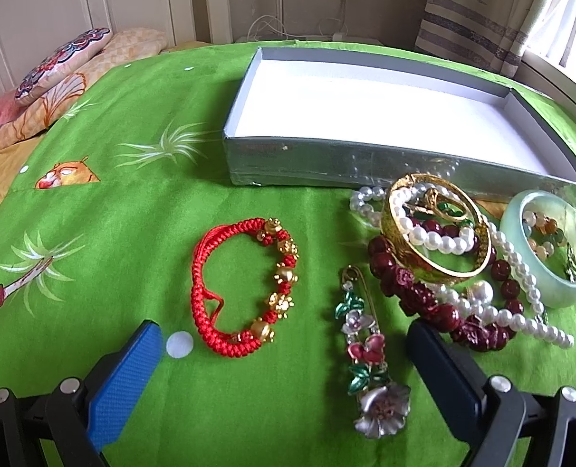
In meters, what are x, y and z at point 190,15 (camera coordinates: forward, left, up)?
(0.767, 0.332, 0.759)

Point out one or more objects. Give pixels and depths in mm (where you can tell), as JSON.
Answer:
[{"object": "gold bangle", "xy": [434, 229]}, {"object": "pearl necklace", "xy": [532, 281]}, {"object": "red cord bracelet", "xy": [239, 281]}, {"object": "empty grey box", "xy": [381, 167], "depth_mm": 150}, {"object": "flower brooch", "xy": [369, 357], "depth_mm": 103}]

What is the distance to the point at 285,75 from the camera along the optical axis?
26.0cm

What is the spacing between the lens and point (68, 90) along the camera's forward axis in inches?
21.28

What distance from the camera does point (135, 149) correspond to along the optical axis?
19.4 cm

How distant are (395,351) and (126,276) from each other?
13.0 cm

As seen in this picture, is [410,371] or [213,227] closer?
[410,371]

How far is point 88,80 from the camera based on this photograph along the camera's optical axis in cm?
55.0

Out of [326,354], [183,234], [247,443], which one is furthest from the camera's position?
[183,234]

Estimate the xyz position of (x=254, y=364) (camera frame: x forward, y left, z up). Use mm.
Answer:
(107, 13, -52)

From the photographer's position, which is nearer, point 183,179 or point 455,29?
point 183,179

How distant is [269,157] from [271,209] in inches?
1.08

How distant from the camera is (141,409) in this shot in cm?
9.3

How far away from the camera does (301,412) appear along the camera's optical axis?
0.314ft

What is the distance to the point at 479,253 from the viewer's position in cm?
12.7

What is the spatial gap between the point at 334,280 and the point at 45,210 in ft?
0.655

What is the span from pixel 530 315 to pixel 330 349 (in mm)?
115

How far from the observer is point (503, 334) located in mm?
98
